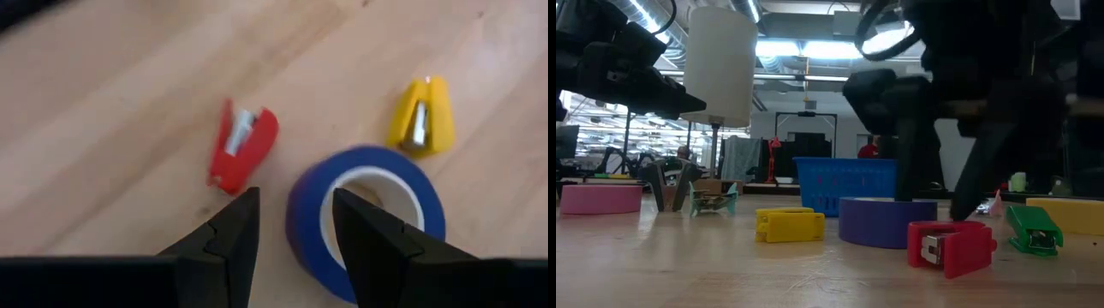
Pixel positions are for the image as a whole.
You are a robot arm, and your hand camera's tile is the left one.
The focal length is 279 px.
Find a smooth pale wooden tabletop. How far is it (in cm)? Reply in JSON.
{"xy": [102, 120], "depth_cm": 12.4}
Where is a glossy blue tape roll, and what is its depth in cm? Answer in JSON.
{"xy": [310, 212], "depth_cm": 10.6}
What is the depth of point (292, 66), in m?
0.14
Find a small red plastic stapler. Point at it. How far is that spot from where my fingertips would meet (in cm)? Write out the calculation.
Where the fingertips would meet: at (298, 201), depth ≈ 10.9 cm
Small red plastic stapler: at (242, 147), depth ≈ 11.4 cm
Ahead = object depth - fingertip depth = 11.4 - 10.9 = 0.5 cm
Right of the fingertips ≈ -2.3 cm
Down from the fingertips ≈ -2.1 cm
Straight-line distance = sqrt(ahead^2 + right^2 + down^2) = sqrt(0.5^2 + (-2.3)^2 + (-2.1)^2) = 3.2 cm
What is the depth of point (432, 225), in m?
0.11
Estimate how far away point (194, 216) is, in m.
0.12
